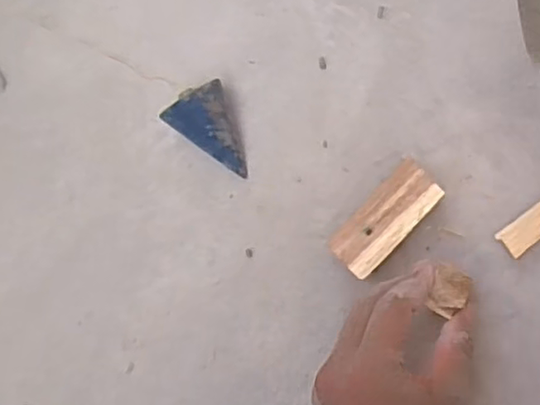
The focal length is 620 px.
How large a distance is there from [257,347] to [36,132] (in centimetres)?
21.9

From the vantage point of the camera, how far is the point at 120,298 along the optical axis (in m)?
0.465

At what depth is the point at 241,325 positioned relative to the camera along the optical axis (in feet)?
1.462

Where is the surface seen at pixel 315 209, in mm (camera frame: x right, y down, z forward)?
(34, 5, 448)

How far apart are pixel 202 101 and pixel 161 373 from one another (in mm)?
190

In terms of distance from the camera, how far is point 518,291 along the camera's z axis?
1.340 feet

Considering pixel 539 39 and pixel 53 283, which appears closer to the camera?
pixel 539 39

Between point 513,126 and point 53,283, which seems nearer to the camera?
point 513,126

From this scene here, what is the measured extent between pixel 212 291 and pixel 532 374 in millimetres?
230

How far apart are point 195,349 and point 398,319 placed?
0.602 ft

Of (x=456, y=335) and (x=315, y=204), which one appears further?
(x=315, y=204)

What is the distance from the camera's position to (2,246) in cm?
48.0

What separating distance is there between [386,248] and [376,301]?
0.083m

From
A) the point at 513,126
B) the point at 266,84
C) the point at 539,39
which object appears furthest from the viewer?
the point at 266,84

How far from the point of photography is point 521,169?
41.5 cm

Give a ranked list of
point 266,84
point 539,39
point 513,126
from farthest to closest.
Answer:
1. point 266,84
2. point 513,126
3. point 539,39

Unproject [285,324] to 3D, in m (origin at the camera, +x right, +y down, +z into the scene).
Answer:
(0.012, 0.086, 0.441)

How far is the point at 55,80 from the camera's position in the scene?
49.1cm

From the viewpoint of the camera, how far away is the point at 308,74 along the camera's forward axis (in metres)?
0.459

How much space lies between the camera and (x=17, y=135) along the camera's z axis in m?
0.483

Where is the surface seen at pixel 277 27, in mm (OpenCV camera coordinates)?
(7, -129, 470)

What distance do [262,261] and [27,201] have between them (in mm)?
170

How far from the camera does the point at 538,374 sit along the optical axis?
0.398m
